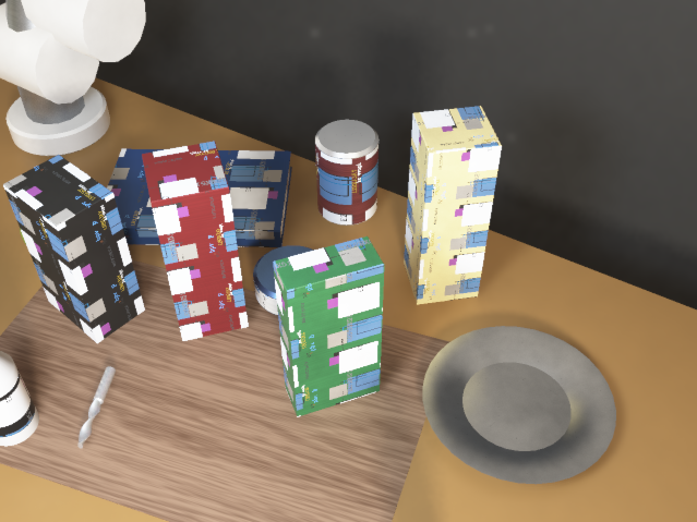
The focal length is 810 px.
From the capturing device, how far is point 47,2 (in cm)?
96.7

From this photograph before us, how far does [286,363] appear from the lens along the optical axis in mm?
771

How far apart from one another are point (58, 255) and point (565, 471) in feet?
1.705

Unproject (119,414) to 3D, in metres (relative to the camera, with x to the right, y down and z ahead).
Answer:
(-0.226, 0.152, 0.798)

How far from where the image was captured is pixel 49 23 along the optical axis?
0.978 meters

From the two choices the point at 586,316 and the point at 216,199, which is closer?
the point at 216,199

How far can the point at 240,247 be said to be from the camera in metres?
0.967

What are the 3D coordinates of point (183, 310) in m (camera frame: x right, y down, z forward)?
(-0.169, 0.050, 0.831)

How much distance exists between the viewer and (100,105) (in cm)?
112.0

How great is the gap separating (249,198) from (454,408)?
1.213 ft

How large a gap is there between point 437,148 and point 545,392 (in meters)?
0.267

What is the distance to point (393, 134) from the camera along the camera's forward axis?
1.275 meters

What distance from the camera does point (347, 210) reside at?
0.972 metres

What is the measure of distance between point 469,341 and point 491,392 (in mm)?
61

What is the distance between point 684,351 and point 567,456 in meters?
0.199

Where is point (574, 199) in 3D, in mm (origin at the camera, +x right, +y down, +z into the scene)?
(322, -87, 1165)

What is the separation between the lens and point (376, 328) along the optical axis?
746mm

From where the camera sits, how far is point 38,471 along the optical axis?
754 mm

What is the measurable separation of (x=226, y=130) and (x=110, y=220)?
0.379 m
